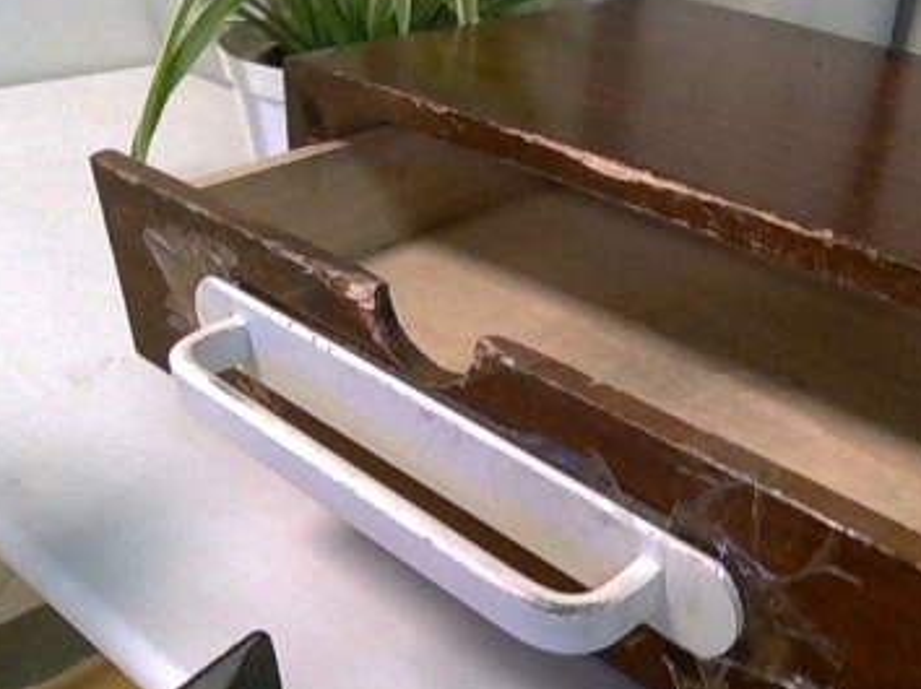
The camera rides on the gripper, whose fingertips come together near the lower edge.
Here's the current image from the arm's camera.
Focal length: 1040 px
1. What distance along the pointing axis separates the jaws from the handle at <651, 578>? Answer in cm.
Approximately 11.4 cm
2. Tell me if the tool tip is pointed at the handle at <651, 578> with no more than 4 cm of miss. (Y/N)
N
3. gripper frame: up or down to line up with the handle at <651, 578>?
Down
